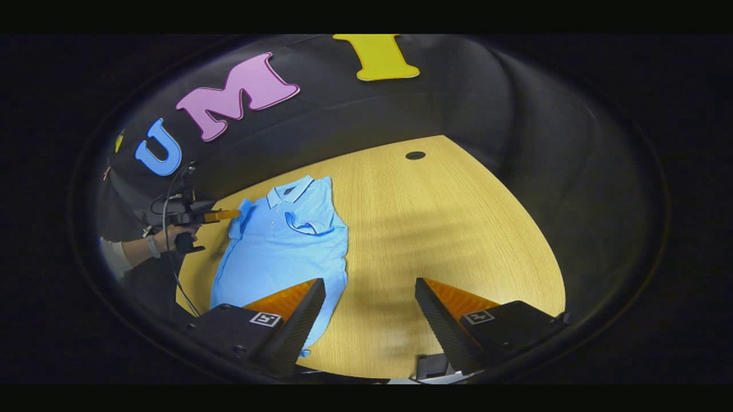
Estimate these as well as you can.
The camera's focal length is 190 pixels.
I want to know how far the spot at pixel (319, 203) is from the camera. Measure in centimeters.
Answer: 44.3 cm or so.
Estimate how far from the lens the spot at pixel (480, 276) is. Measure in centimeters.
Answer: It's 21.7 cm away.
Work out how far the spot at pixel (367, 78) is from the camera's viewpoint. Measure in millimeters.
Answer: 368 mm.
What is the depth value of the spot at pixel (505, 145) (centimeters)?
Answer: It's about 57.0 cm away.
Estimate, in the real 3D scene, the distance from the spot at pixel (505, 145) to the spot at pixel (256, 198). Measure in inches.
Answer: Close to 41.4 in.
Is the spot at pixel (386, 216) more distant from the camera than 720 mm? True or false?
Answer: false
